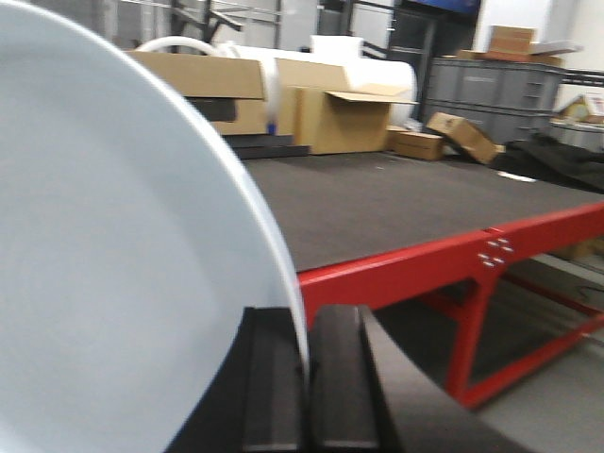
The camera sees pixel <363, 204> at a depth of 105.2 centimeters.
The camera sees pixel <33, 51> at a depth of 12.5 centimeters.
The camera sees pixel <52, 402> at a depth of 14.8 centimeters.
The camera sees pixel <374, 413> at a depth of 7.8 centimeters.
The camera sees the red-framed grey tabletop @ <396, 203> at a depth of 107.9 centimeters.
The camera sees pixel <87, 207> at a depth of 14.1 centimeters.
